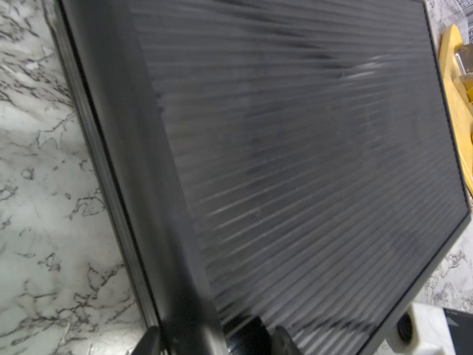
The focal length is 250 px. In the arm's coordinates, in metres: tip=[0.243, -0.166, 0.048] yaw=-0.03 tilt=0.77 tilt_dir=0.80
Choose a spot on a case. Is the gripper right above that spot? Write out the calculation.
Case: at (292, 140)
Spot straight below the gripper: (208, 336)
Error right in the image ~ 0.035 m
Error up in the image ~ 0.072 m
Image right, in the arm's axes = (cos(yaw), sin(yaw)) = (cos(-0.03), sin(-0.03)) = (1.000, -0.030)
Image up, in the arm's axes = (-sin(yaw), cos(yaw)) = (0.030, 1.000)
Move = error right * image right + error up * image up = 0.035 * (1.000, -0.030) + 0.072 * (0.030, 1.000) = (0.037, 0.071) m
Goal = tip + move = (0.243, -0.166) + (0.037, 0.071) = (0.280, -0.095) m
Distance to move = sqrt(0.037**2 + 0.071**2) = 0.080 m
Lined up (within 0.02 m)? 0.080 >= 0.02, so no
